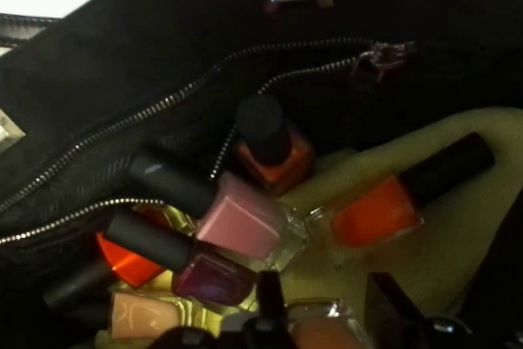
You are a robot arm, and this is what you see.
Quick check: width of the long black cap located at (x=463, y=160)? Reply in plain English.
The long black cap located at (x=463, y=160) is approximately 16 millimeters in width.
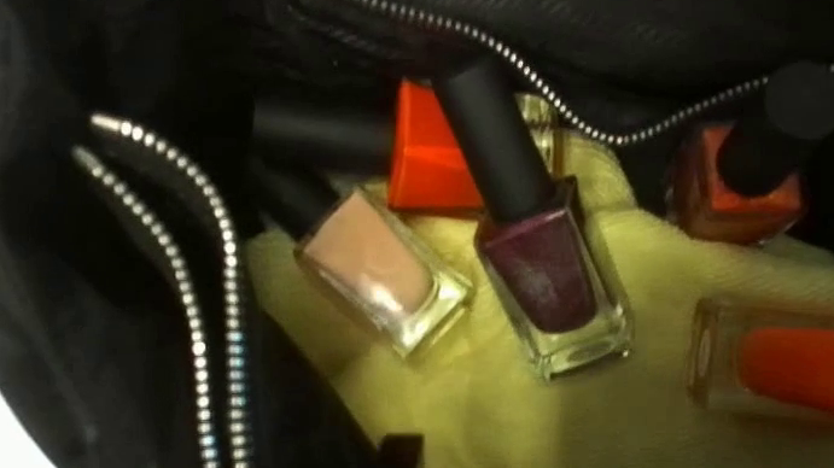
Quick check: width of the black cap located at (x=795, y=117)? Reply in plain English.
The black cap located at (x=795, y=117) is approximately 17 millimeters in width.
